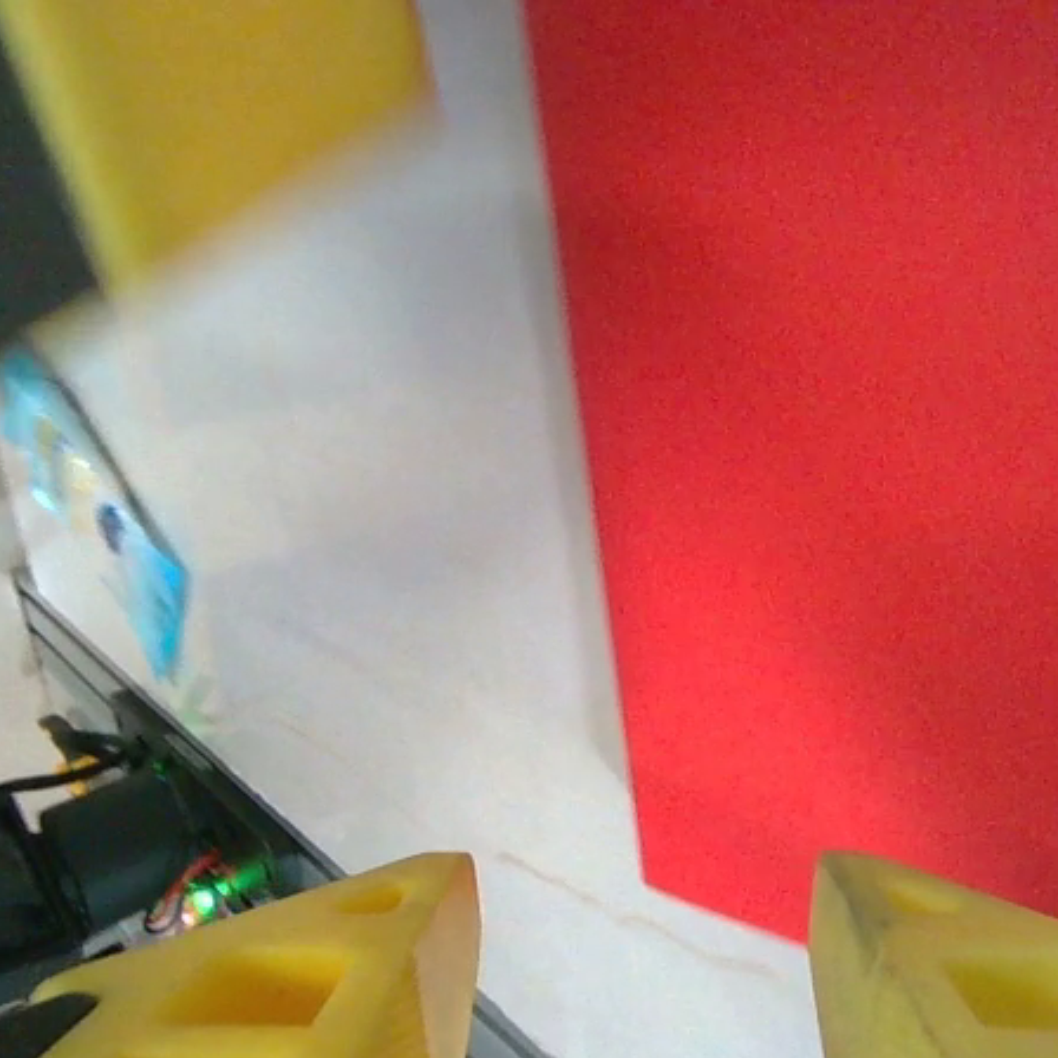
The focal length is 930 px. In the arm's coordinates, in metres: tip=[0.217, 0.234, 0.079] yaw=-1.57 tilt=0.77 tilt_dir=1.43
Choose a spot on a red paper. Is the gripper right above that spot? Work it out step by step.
Red paper: pixel (856, 223)
Going straight down, the gripper lands at: (960, 674)
Gap right in the picture ≈ -0.023 m
Gap up in the picture ≈ 0.063 m
Picture right, in the arm's axes = (cos(yaw), sin(yaw)) = (cos(-1.57), sin(-1.57)) = (0.001, -1.000)
Picture up, in the arm's axes = (-sin(yaw), cos(yaw)) = (1.000, 0.001)
Move = gap right · picture right + gap up · picture up = -0.023 · (0.001, -1.000) + 0.063 · (1.000, 0.001) = (0.063, 0.023) m
New position = tip + move = (0.217, 0.234) + (0.063, 0.023) = (0.280, 0.257) m
Distance to move = √(0.063² + 0.023²) = 0.067 m
Lined up (within 0.02 m)? 0.067 ≥ 0.02, so no
